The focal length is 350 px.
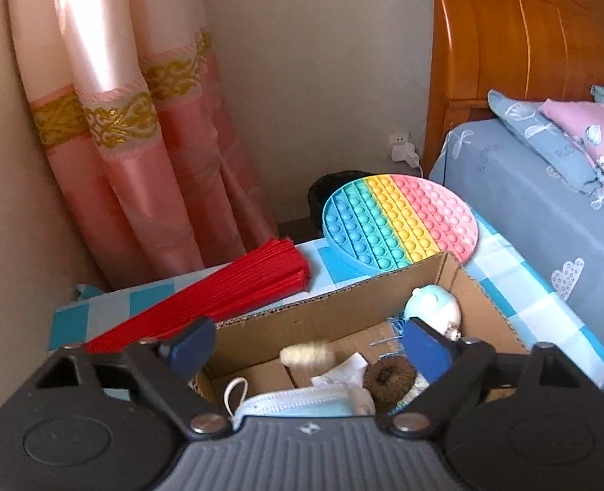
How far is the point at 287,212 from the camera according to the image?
3.899 feet

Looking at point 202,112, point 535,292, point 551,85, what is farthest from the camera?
point 551,85

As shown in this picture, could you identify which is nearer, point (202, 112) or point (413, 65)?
point (202, 112)

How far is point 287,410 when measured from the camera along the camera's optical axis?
191mm

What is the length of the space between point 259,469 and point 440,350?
2.84 inches

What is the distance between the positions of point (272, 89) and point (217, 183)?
51.2 centimetres

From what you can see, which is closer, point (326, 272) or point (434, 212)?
point (326, 272)

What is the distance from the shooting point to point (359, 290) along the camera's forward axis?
0.260 metres

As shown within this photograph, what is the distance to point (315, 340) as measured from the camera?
0.917 feet

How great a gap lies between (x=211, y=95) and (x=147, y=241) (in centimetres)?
44.4

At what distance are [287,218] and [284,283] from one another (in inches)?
34.55

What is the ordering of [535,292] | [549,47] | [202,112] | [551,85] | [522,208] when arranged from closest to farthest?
[535,292], [202,112], [522,208], [549,47], [551,85]

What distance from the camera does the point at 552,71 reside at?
0.877 m

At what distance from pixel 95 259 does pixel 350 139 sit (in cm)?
85.4

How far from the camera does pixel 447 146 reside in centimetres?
92.9

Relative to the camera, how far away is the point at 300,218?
1216mm

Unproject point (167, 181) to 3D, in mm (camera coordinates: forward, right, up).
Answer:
(376, -156, 73)

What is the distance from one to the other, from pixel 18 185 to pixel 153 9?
255 mm

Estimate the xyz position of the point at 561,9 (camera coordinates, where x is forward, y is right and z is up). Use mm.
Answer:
(783, 970, 877)

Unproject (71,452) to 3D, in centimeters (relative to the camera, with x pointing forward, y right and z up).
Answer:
(4.3, -4.2, -3.7)

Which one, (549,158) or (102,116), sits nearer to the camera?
(102,116)

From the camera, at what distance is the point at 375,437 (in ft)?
0.177

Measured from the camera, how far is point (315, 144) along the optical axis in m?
1.055
